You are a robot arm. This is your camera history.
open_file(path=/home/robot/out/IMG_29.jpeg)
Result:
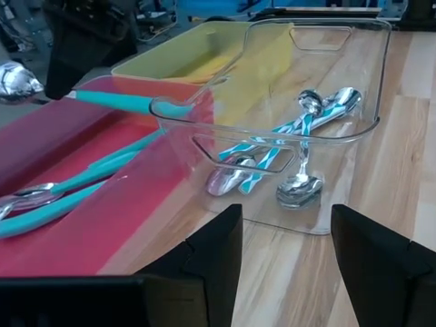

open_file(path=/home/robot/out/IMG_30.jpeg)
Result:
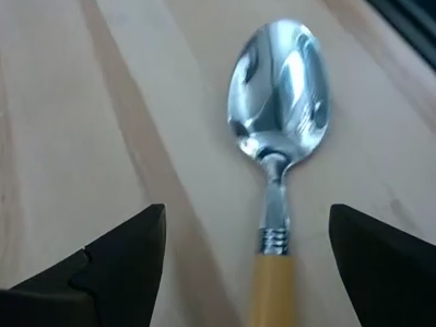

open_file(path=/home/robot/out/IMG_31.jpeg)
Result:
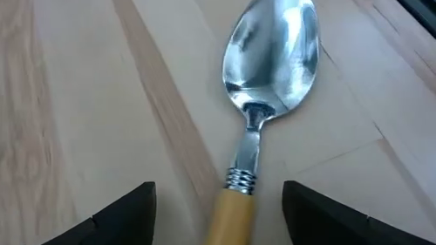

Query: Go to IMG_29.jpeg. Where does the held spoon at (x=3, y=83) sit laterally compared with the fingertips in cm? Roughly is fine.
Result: Just about 23 cm to the left.
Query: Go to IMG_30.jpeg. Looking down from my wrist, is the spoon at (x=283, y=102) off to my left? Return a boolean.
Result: False
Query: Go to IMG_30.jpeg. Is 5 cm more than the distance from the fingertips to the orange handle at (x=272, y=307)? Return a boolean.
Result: True
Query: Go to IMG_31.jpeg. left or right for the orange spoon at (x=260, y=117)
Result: The orange spoon at (x=260, y=117)? right.
